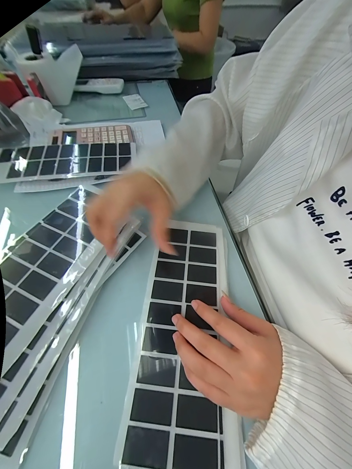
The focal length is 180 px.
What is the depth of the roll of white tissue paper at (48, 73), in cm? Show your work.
Endpoints: (16, 60), (82, 60)
Real span ≈ 19.1 cm
Span in the image = 82 − 16 = 66 px
Distance = focal length × real span / span in the image = 180 × 19.1 / 66 = 52.1 cm
